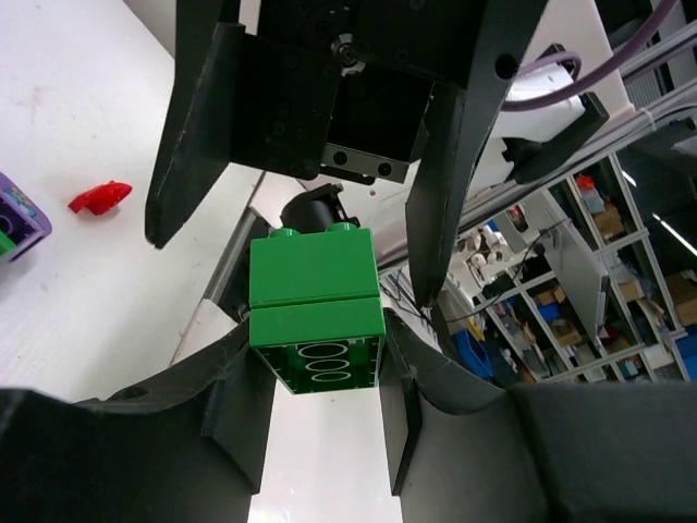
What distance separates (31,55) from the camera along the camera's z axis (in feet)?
1.329

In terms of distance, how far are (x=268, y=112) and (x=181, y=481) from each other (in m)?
0.142

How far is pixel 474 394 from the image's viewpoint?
72mm

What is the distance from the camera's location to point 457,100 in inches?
5.22

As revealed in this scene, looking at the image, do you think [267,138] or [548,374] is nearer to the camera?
[267,138]

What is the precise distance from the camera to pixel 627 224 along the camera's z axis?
387.4 centimetres

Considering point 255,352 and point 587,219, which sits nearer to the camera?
point 255,352

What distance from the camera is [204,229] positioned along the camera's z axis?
50.0cm

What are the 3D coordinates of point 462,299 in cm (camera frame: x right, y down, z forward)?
(38.2, 10.8, 145.9)

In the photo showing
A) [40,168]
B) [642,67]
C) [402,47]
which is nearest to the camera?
[402,47]

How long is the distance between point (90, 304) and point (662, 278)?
184.37 inches

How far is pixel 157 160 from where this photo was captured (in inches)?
4.56

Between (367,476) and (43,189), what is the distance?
46.6cm

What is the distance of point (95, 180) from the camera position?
0.397 m

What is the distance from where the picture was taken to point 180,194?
12.6cm

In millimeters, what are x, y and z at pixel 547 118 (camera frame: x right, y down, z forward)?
(183, -139, 395)

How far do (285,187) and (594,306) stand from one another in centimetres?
59.7
